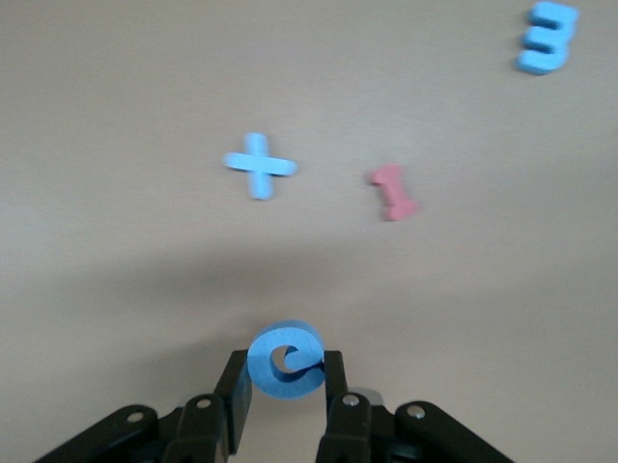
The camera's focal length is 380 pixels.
Tell me the distance from the viewpoint to the small blue letter located at (x=286, y=362). Roughly is fine. Approximately 15cm.
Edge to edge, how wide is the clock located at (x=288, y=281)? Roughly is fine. Clock not found.
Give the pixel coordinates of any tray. No tray visible.
